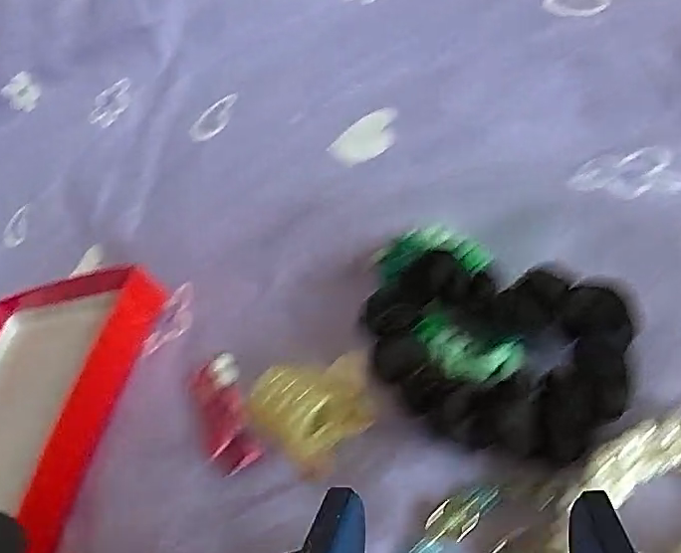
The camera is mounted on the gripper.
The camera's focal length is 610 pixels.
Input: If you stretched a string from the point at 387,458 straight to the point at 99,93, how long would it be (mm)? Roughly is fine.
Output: 447 mm.
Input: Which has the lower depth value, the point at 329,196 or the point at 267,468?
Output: The point at 267,468.
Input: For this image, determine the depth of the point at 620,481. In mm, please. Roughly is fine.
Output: 139 mm.
